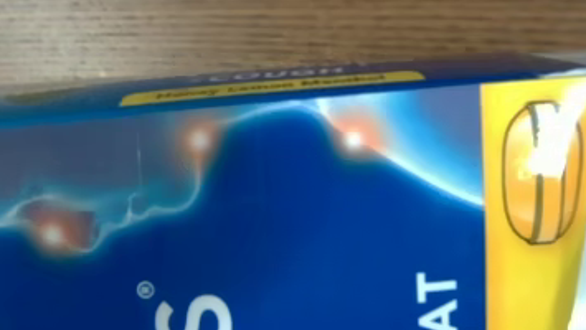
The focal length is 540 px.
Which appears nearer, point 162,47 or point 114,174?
point 114,174

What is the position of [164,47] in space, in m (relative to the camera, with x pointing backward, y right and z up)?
(-0.194, -0.047, 0.043)

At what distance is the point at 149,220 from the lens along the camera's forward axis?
0.054 m

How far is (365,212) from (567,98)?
24 millimetres

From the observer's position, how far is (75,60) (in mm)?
201

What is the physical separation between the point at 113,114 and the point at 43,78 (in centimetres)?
17.1

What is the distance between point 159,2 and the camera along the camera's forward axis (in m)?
0.194

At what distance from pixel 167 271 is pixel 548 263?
0.134 feet

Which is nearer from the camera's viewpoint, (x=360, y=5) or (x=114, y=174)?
(x=114, y=174)

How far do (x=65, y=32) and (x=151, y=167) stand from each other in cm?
17.1

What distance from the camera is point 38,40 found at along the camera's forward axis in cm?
20.3

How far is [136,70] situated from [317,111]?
157mm

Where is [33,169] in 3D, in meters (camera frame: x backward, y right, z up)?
(-0.054, -0.026, 0.000)

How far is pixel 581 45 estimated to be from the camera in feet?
0.560

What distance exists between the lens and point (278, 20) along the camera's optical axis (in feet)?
0.613

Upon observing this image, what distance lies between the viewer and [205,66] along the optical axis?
19.2 cm

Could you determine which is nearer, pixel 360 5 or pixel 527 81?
pixel 527 81

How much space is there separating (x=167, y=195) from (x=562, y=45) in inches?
6.21

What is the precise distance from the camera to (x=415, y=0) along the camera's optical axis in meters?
0.179

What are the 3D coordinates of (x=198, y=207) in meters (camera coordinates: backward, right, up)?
(-0.054, -0.010, -0.004)

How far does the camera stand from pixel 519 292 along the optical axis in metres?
0.058
